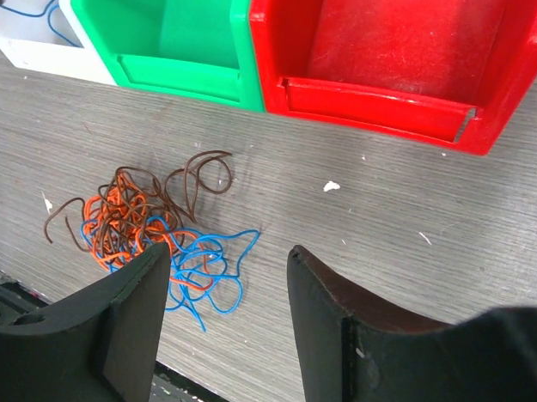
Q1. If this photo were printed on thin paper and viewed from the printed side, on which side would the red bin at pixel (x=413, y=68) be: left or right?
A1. Right

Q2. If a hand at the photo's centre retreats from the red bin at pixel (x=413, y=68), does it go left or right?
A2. Left

